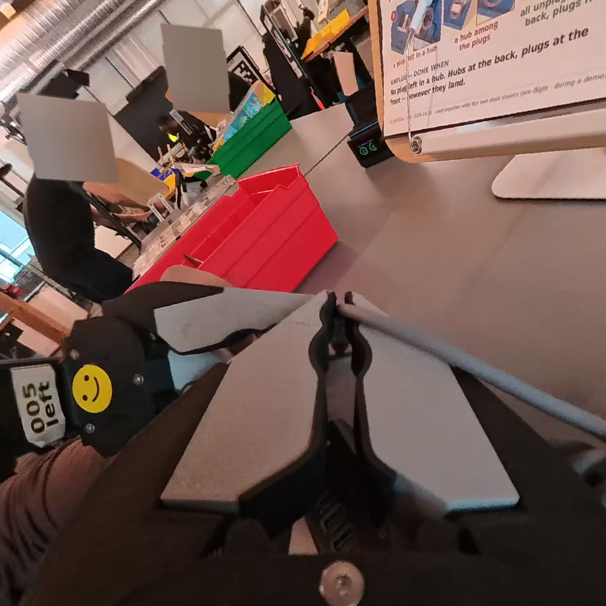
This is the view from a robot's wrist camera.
### Give the range difference of point x=321, y=263 relative to point x=519, y=276. Report lengths in centimetres.
22.1

### whats closer to the camera point x=58, y=333 or point x=79, y=400
point x=79, y=400

### Is point x=116, y=208 nearer the camera than point x=325, y=25 is? Yes or no?
yes

### What's the range from the camera to point x=214, y=266, in centimetres?
40.7

### Estimate the real-world distance between point x=214, y=266 and point x=79, y=400. Report lengths in centimetres.
22.0

